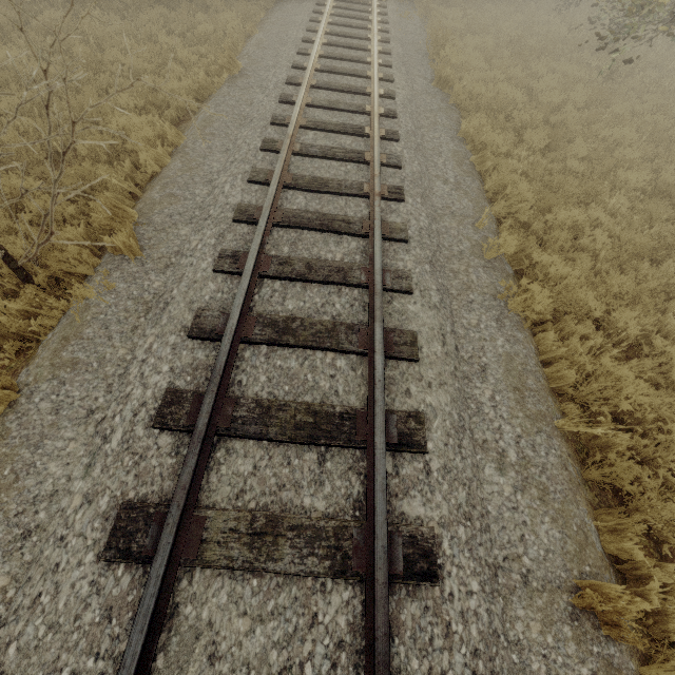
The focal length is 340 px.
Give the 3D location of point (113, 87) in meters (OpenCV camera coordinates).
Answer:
(-4.67, -5.22, 7.03)

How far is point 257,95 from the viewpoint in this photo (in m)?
7.45

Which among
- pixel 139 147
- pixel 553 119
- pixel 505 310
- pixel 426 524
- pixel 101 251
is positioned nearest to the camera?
pixel 426 524

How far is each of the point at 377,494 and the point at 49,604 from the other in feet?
7.87

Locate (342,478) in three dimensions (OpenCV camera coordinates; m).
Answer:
(0.04, 1.23, 2.96)

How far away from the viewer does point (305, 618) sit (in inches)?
94.3

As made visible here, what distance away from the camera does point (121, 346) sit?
364cm

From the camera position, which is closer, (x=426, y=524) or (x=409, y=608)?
(x=409, y=608)

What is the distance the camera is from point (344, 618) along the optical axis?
2.42 meters

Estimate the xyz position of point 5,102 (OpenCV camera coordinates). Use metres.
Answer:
(-6.24, -4.41, 6.35)

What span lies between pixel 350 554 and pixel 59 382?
3.21 metres

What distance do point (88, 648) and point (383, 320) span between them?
3.43 metres

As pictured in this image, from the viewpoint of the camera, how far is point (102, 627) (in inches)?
89.4

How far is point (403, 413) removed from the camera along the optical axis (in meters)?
3.29

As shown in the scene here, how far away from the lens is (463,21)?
13.2m

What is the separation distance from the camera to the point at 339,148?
609 cm

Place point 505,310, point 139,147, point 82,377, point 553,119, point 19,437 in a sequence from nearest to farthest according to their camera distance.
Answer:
point 19,437 < point 82,377 < point 505,310 < point 139,147 < point 553,119

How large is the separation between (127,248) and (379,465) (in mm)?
3999

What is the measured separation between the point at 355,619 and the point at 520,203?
683 cm

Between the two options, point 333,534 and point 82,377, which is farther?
point 82,377

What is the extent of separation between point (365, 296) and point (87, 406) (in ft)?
10.3

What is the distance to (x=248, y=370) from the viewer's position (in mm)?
3453

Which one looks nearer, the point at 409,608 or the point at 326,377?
the point at 409,608
